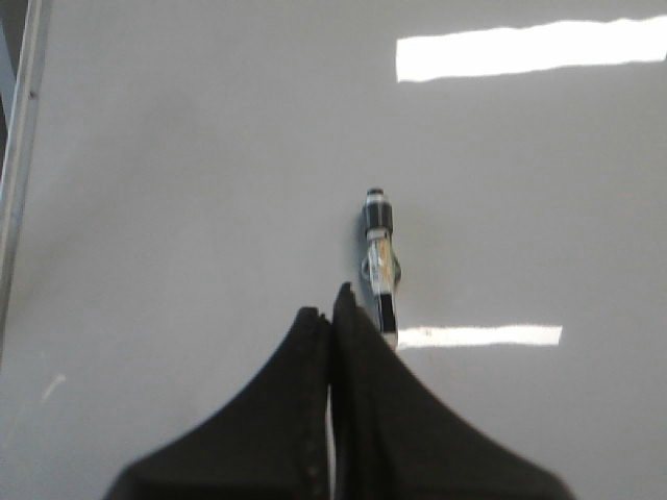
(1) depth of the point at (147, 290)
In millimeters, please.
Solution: 399mm.
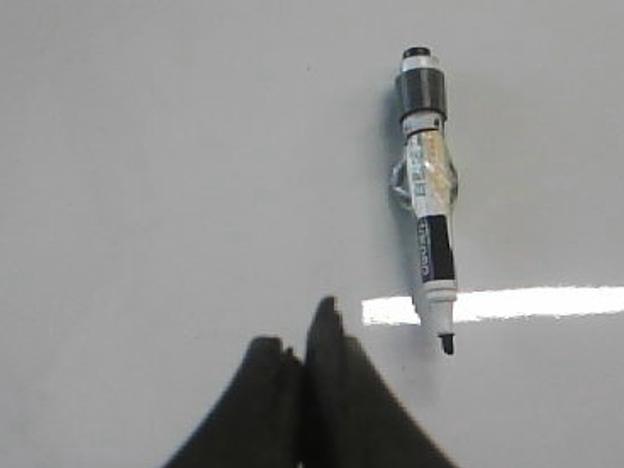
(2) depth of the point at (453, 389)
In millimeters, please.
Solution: 370mm.
